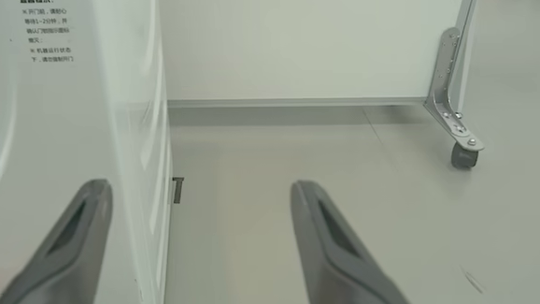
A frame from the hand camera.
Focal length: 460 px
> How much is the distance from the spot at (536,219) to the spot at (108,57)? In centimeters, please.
76.6 cm.
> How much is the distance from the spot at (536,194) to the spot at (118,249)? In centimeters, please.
76.7 cm.
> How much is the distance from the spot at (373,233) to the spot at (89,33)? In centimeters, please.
59.4 cm.
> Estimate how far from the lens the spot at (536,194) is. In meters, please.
0.878 m.
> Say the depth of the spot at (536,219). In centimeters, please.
82.0 cm.
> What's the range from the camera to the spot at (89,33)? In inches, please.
10.8 in.
